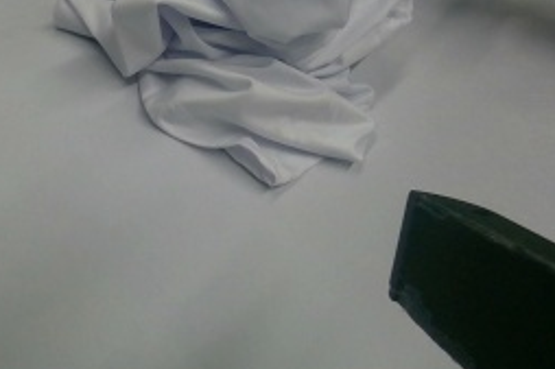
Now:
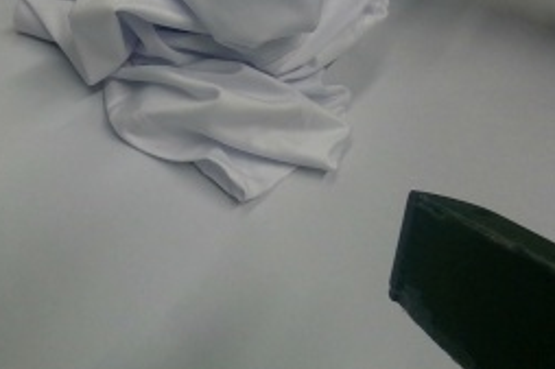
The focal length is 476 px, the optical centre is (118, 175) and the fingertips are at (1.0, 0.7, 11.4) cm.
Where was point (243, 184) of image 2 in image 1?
[274, 170]
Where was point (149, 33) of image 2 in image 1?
[185, 28]
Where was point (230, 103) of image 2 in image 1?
[261, 94]
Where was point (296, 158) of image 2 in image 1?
[323, 149]
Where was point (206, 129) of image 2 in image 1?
[238, 119]
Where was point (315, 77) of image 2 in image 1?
[342, 75]
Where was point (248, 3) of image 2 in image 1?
out of view
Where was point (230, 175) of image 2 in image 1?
[261, 161]
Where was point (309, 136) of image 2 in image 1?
[336, 129]
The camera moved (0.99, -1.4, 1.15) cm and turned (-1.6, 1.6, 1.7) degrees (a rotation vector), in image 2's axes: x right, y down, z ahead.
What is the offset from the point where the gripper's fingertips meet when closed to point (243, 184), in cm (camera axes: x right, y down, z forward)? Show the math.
Match in image 1: (274, 170)
Lens distortion: small
With the camera's turn undone = (274, 170) rotated by (1.6, -1.6, -1.7) degrees = (259, 152)
Parallax in y = 152 - 184 = -32 px
Pixels from centre = 152 - 175 = -23 px
Depth = (focal length · move down - pixels from centre · move ahead) / parallax = (476 · (-1.4) - (-23) · 1.15) / (-32) = (-666.4 - (-26.45)) / (-32) = -639.95 / (-32) = 20.0 cm
Right of the camera = (x - centre x) · depth / focal length = (243 - 118) · 20.0 / 476 = 5.3 cm
Down from the camera = (y - centre y) · depth / focal length = (184 - 175) · 20.0 / 476 = 0.4 cm
Offset = (right, down, depth) - fingertips = (5.3, 0.4, 20.0) - (1.0, 0.7, 11.4) = (4.3, -0.3, 8.6) cm
Is that point where the fingertips would close? no
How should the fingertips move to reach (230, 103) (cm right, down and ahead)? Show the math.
Match in image 1: (261, 94)
Lens distortion: small
With the camera's turn undone = (261, 94) rotated by (1.6, -1.6, -1.7) degrees = (245, 77)
Parallax in y = 77 - 103 = -26 px
Pixels from centre = 77 - 175 = -98 px
Depth = (focal length · move down - pixels from centre · move ahead) / parallax = (476 · (-1.4) - (-98) · 1.15) / (-26) = (-666.4 - (-112.7)) / (-26) = -553.7 / (-26) = 21.3 cm
Right of the camera = (x - centre x) · depth / focal length = (230 - 118) · 21.3 / 476 = 5.0 cm
Down from the camera = (y - centre y) · depth / focal length = (103 - 175) · 21.3 / 476 = -3.2 cm
Offset = (right, down, depth) - fingertips = (5.0, -3.2, 21.3) - (1.0, 0.7, 11.4) = (4.0, -3.9, 9.9) cm
Is that point where the fingertips would close? no
